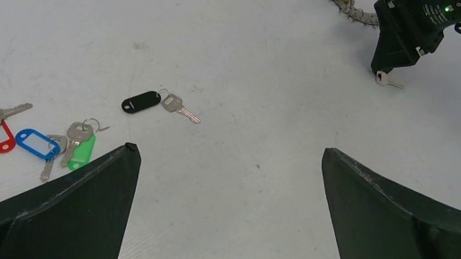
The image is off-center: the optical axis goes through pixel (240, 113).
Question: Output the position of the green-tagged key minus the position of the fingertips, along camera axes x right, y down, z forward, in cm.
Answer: -16.4, 2.6, 22.7

